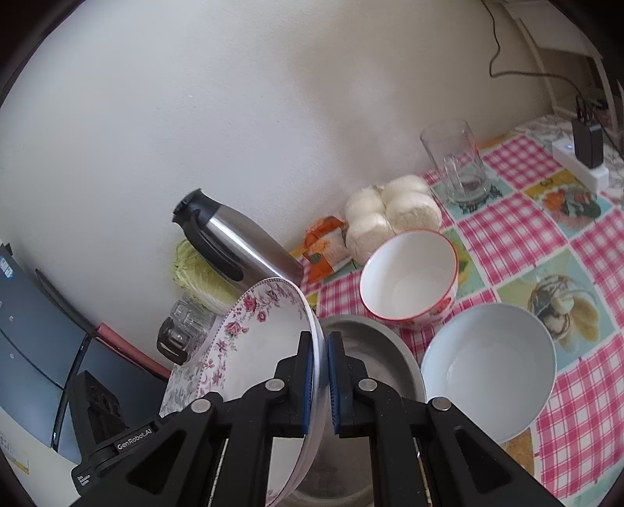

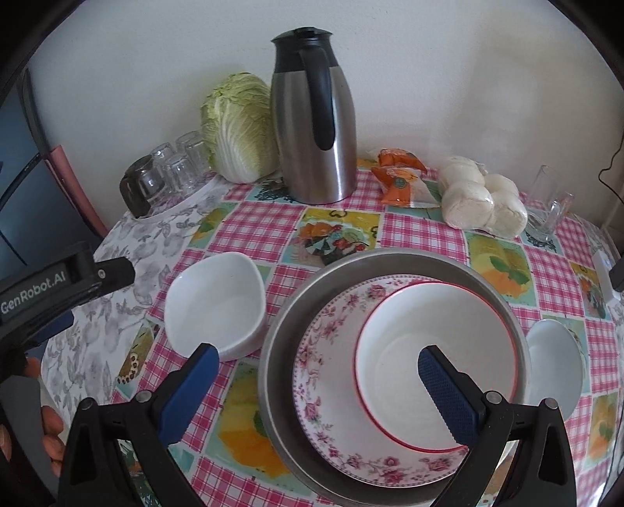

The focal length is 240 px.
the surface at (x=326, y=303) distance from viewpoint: 0.210 metres
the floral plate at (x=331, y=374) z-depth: 0.188 metres
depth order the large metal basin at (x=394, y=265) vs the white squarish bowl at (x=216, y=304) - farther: The white squarish bowl
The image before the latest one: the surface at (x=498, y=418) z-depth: 0.124 metres
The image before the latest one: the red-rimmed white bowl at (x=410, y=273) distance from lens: 0.289 metres
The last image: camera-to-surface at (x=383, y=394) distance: 0.175 metres
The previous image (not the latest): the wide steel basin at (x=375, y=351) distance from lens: 0.220 metres
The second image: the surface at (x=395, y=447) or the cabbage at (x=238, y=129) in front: The surface at (x=395, y=447)
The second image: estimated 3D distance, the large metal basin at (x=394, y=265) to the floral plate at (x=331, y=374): 0.117 metres
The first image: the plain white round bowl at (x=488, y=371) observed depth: 0.153 metres
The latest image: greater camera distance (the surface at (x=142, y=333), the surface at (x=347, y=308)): The surface at (x=142, y=333)
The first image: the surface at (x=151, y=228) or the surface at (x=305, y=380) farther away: The surface at (x=151, y=228)
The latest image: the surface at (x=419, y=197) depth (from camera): 0.319 metres
